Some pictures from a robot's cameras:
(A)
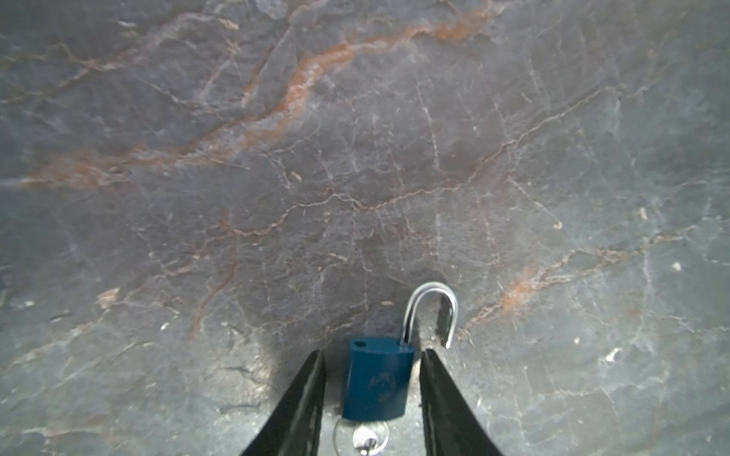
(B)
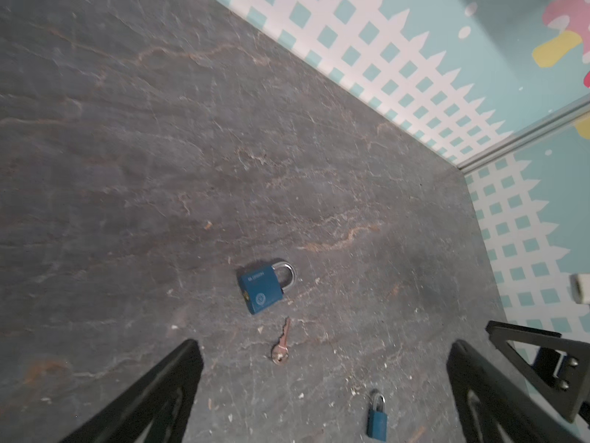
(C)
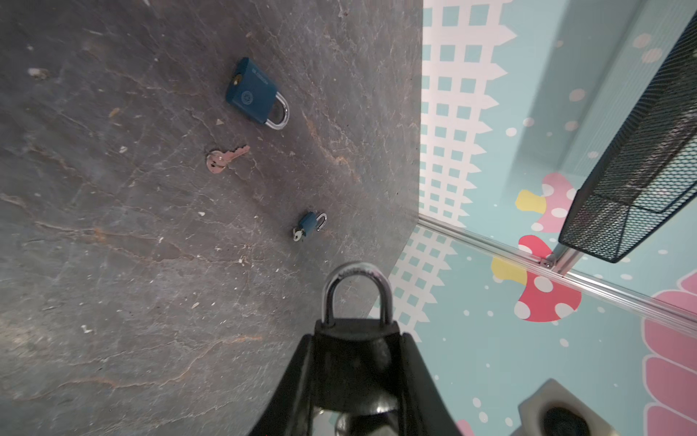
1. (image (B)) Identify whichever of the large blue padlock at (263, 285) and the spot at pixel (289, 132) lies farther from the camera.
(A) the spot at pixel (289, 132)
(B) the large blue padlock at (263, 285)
A
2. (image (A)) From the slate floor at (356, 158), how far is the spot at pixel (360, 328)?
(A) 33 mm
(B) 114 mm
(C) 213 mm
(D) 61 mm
D
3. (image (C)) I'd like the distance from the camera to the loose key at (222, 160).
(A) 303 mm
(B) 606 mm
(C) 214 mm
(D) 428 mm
C
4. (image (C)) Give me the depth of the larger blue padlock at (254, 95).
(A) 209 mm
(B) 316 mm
A
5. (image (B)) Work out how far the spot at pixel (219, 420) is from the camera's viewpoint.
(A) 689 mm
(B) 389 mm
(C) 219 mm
C
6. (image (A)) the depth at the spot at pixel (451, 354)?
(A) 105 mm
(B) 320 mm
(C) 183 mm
A
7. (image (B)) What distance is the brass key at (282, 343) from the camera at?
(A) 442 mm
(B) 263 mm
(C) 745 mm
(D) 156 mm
B
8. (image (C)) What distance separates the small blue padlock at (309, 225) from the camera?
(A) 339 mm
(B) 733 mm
A
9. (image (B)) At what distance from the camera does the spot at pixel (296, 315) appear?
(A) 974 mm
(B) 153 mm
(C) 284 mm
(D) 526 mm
C
